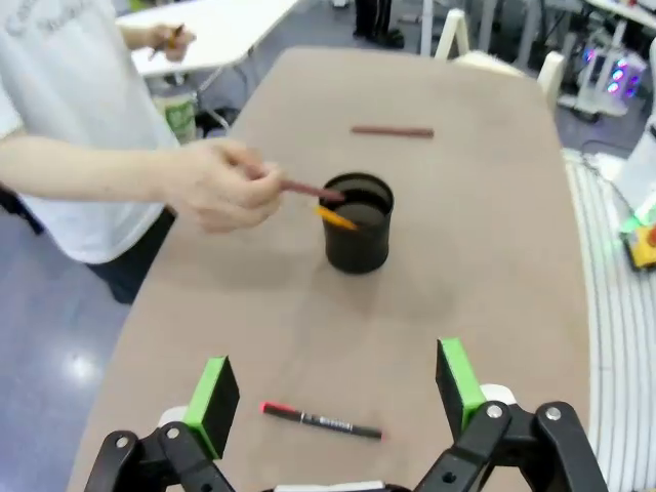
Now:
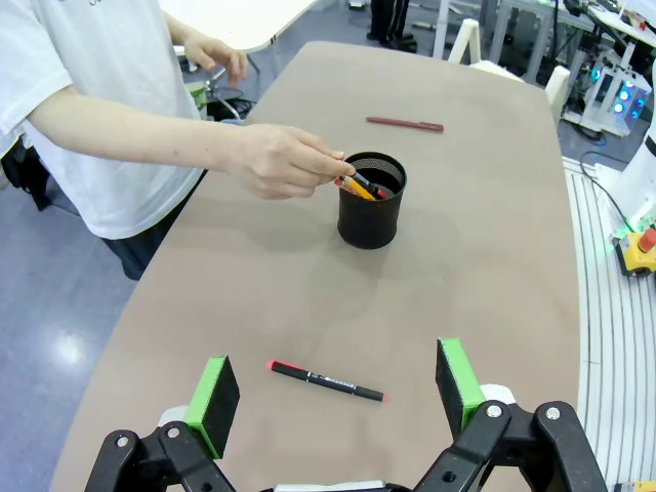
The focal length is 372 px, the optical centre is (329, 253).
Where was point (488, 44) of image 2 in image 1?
[476, 33]
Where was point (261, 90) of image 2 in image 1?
[246, 100]
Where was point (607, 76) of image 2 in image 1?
[599, 57]
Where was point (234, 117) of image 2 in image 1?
[222, 127]
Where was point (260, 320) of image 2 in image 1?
[249, 359]
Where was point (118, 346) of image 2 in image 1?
[109, 392]
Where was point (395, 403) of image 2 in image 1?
[395, 440]
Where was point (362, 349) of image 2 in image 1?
[357, 384]
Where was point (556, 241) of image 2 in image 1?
[560, 248]
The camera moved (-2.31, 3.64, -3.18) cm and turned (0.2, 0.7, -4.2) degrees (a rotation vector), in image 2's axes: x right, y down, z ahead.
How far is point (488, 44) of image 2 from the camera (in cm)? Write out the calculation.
Match in image 1: (476, 33)
Lens distortion: too large to triangulate
Depth by eye ~ 235.6 cm
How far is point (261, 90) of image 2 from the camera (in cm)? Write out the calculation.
Match in image 1: (246, 100)
Lens distortion: too large to triangulate
Depth by eye ~ 239.2 cm
